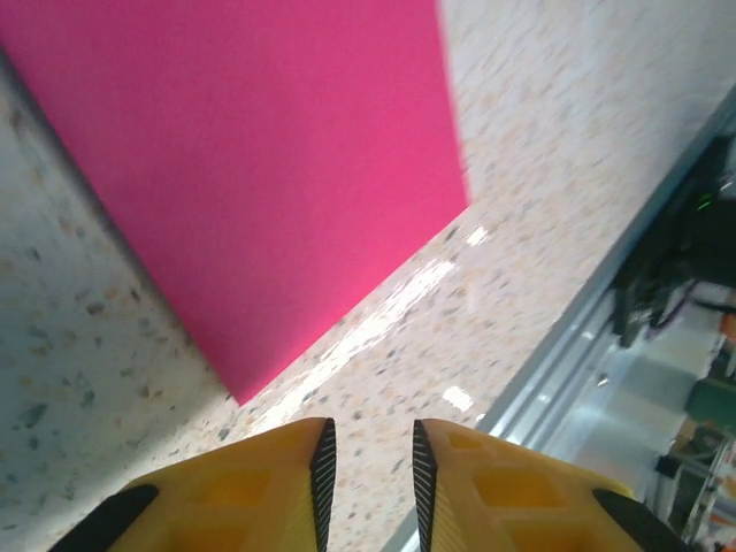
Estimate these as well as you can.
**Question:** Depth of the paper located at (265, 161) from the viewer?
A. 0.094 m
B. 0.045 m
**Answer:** A

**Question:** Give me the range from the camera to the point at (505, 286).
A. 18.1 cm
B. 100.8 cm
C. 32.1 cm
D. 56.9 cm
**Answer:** A

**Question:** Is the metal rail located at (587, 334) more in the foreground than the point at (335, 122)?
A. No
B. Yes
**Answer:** A

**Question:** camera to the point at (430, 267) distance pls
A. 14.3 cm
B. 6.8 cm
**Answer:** A

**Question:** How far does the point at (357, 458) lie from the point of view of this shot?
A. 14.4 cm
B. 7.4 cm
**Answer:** A

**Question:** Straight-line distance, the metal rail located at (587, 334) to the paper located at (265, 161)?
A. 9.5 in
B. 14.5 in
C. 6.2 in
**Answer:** A

